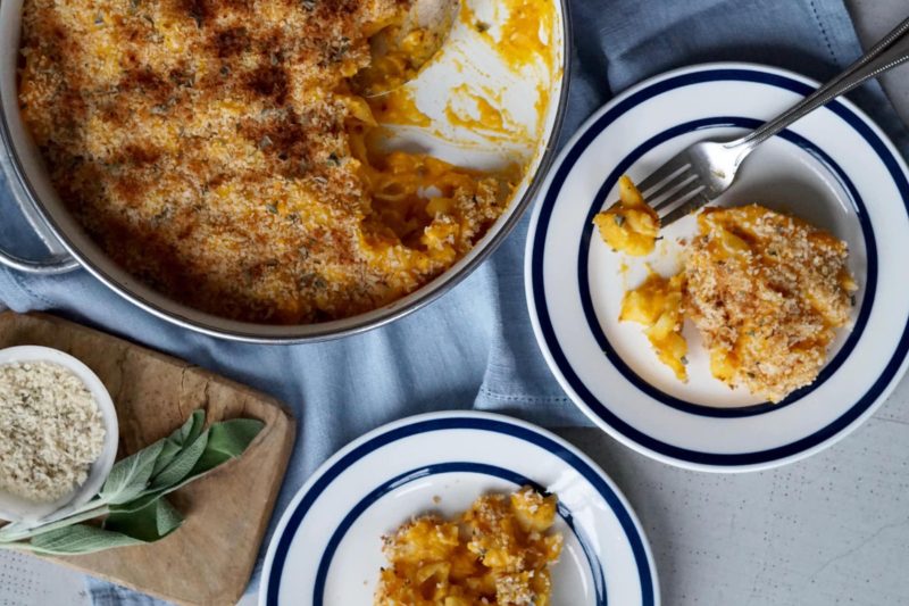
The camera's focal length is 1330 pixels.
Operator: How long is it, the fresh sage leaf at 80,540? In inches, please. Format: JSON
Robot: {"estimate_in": 2.4}
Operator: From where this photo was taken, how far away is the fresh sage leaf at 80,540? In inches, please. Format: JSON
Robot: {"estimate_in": 28.6}
